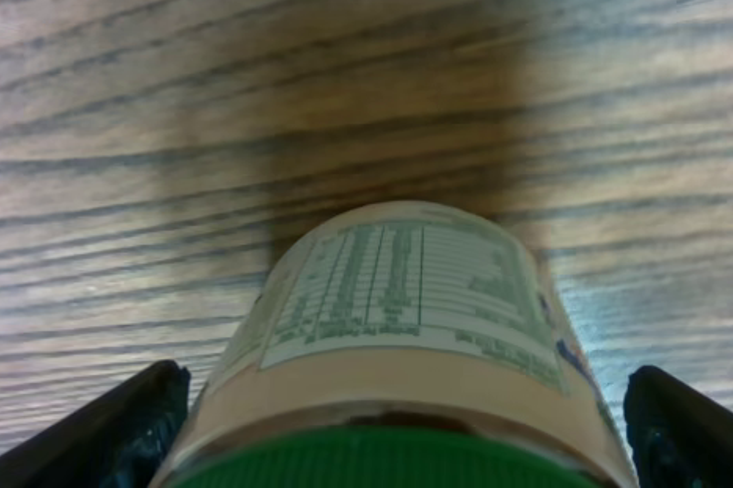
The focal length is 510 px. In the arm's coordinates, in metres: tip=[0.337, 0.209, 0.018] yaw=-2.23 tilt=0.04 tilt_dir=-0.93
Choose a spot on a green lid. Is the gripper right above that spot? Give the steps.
Green lid: at (368, 457)
Going straight down, the gripper lands at: (419, 315)
Gap right in the picture: about -0.007 m
Gap up in the picture: about 0.021 m, ignoring height (the point only appears below the landing spot because of the viewpoint)
Picture right, in the arm's axes = (cos(yaw), sin(yaw)) = (cos(-2.23), sin(-2.23)) = (-0.612, -0.790)
Picture up, in the arm's axes = (-sin(yaw), cos(yaw)) = (0.790, -0.612)
Move = gap right * picture right + gap up * picture up = -0.007 * (-0.612, -0.790) + 0.021 * (0.790, -0.612) = (0.021, -0.007) m
New position = tip + move = (0.337, 0.209) + (0.021, -0.007) = (0.358, 0.202) m
Distance to move = sqrt(0.021^2 + (-0.007)^2) = 0.022 m
Lined up (within 0.02 m)? 0.022 >= 0.02, so no
